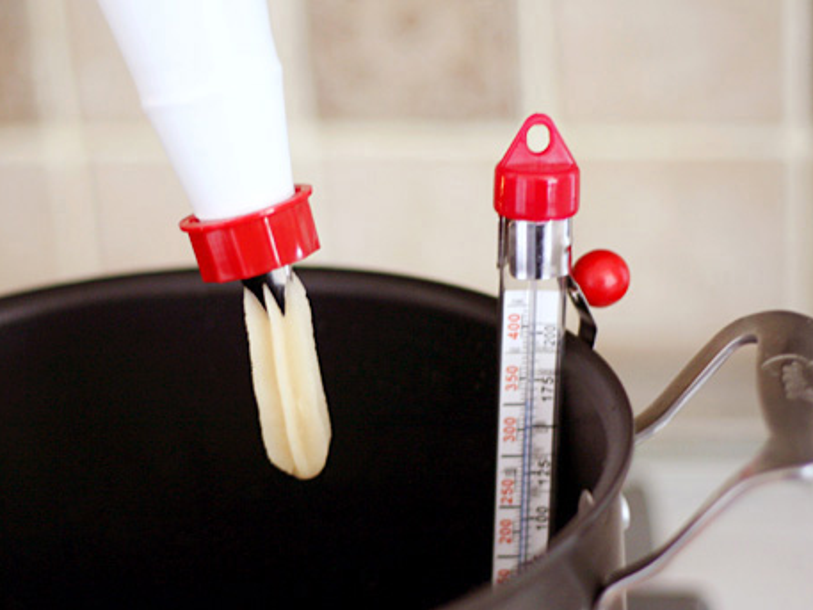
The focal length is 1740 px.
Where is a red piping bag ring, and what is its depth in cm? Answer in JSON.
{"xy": [255, 239], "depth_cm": 43.6}
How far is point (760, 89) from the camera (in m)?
0.60
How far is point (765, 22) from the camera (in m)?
0.59
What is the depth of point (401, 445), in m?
0.53
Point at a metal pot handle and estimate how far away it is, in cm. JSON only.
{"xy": [785, 454], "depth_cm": 39.8}
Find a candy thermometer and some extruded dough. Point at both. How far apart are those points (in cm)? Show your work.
Candy thermometer: at (536, 331), depth ≈ 47.2 cm
Extruded dough: at (289, 381), depth ≈ 46.8 cm
Gap across the image ≈ 6.9 cm
Depth gap = 47.2 − 46.8 = 0.4 cm
Distance = √(gap across the image² + depth gap²) = √(6.9² + 0.4²) = 6.9 cm
